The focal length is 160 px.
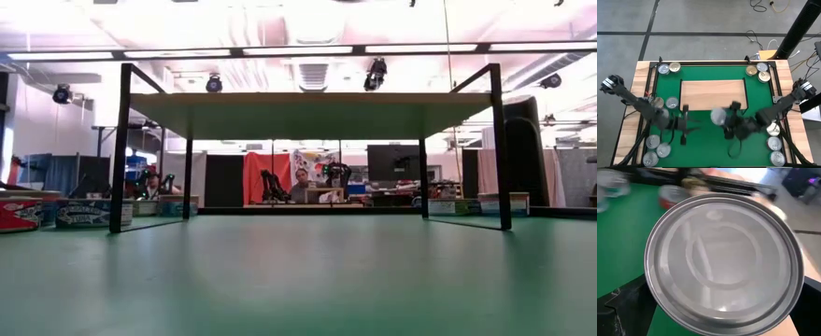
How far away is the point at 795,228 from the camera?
7.738ft

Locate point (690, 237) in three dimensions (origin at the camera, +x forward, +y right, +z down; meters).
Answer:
(0.088, -0.010, -0.008)

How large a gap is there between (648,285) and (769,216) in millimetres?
74

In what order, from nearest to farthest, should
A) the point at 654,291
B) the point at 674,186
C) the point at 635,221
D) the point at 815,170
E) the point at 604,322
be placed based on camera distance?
the point at 604,322
the point at 654,291
the point at 635,221
the point at 674,186
the point at 815,170

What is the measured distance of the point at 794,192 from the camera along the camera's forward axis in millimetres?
3033

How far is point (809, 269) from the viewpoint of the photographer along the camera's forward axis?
507 mm

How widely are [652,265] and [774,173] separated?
4.083 meters

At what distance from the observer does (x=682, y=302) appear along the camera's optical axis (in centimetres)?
7.9

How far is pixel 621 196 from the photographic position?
44.6cm

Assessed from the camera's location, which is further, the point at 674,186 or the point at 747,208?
the point at 674,186

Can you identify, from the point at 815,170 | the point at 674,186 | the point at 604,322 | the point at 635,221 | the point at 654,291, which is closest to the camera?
the point at 604,322

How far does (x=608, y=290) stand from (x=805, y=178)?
3512mm

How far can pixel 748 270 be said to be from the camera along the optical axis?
0.086 m

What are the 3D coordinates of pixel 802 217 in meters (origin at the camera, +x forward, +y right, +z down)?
(2.650, 1.558, -0.579)

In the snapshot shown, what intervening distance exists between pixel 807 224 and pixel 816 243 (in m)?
0.415

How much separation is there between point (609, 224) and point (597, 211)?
4.4 centimetres

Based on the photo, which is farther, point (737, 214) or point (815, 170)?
point (815, 170)

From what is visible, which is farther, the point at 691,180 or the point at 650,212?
the point at 691,180

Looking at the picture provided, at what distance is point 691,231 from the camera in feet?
0.291

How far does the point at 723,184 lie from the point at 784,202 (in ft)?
8.451

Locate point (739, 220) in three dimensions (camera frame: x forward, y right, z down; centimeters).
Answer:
(9.1, 1.8, -1.8)

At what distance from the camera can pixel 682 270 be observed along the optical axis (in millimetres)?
83

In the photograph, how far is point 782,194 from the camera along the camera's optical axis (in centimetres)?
295.5
